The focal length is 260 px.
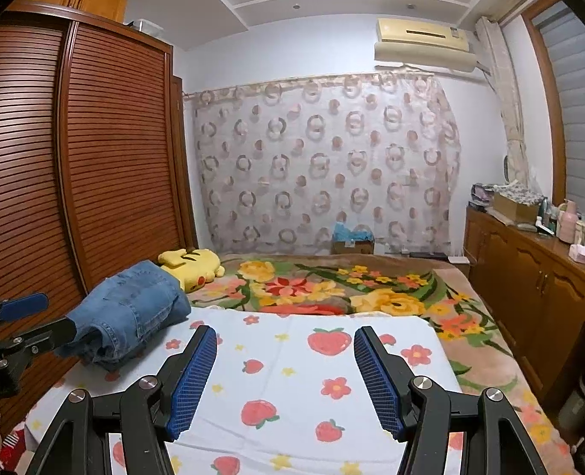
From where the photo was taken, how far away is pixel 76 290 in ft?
2.23

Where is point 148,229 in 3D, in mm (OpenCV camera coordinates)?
(-604, -47, 1063)

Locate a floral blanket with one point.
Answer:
(351, 288)

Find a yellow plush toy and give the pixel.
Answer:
(191, 264)

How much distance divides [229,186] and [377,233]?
43.44 inches

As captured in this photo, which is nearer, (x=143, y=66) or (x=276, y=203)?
(x=143, y=66)

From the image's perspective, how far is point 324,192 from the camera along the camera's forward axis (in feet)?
6.08

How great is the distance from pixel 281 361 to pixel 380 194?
1603 mm

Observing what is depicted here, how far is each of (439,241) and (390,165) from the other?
2.060ft

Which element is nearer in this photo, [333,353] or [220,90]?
[333,353]

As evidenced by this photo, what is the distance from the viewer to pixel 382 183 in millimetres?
1752

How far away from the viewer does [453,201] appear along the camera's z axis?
65.74 inches

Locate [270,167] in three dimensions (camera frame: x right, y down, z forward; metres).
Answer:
(-0.150, -0.489, 1.878)

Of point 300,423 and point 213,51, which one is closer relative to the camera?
point 300,423

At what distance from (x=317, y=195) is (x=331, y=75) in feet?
2.80

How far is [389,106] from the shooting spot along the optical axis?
1.60 m

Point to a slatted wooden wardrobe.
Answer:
(31, 177)

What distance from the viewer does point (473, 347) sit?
0.57 meters

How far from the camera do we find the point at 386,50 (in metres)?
1.37

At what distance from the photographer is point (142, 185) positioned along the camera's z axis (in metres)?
1.02
